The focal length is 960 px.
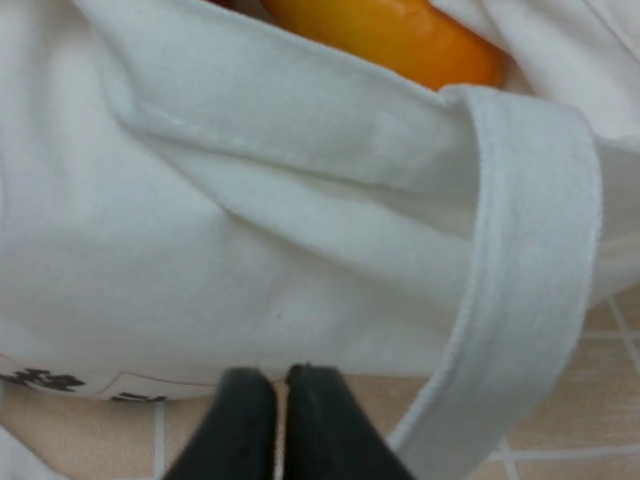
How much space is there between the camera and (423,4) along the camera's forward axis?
10.73 inches

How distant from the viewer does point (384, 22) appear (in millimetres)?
275

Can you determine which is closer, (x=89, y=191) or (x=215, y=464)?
(x=215, y=464)

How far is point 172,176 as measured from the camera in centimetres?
18.2

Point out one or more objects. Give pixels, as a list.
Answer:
- wide strap (524,252)

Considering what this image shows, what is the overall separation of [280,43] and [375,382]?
14.9cm

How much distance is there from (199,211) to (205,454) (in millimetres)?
94

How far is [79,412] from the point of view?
0.274 m

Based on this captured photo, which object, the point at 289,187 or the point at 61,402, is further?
the point at 61,402

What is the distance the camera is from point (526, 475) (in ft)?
0.871

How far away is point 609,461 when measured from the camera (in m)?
0.270

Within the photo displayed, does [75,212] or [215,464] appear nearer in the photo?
[215,464]

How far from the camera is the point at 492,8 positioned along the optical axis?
0.826ft

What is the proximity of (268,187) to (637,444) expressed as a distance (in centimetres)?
15.0

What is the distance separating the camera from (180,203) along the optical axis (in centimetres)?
18.1

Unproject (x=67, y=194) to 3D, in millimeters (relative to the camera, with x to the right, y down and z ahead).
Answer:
(-48, -9, 182)

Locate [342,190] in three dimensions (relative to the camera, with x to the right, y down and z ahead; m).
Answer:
(0.004, -0.009, 0.183)

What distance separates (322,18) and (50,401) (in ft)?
0.450
